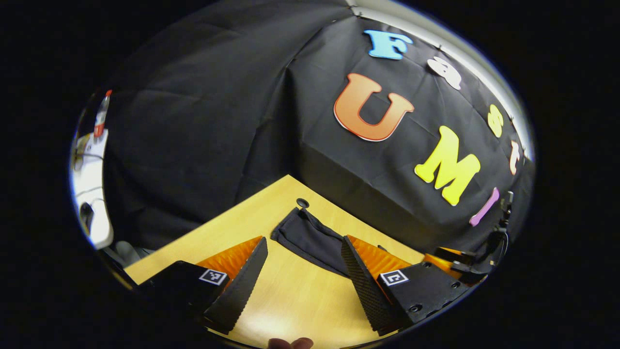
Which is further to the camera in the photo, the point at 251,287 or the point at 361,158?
the point at 361,158

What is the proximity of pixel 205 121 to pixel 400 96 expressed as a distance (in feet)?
2.68

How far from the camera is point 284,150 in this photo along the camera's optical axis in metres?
0.70

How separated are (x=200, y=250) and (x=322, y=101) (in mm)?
690

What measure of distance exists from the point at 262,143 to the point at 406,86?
73.1 cm

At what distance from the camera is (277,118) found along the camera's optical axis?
64.2 cm

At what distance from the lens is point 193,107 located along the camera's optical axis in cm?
42.9

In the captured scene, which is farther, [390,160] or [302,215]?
[390,160]

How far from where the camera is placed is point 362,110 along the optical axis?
0.55m

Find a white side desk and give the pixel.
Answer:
[89,194]

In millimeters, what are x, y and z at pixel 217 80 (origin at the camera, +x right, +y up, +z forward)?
(-362, 434, 413)

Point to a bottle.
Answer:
(101, 116)

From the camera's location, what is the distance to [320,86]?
1.803 feet

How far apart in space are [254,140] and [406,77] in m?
0.79

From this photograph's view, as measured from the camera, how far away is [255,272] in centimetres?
9.8

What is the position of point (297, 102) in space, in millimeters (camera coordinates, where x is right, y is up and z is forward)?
(-51, 361, 583)

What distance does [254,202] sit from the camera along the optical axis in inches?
18.08

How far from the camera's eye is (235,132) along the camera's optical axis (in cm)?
59.5

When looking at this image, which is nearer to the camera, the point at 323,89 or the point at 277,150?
the point at 323,89
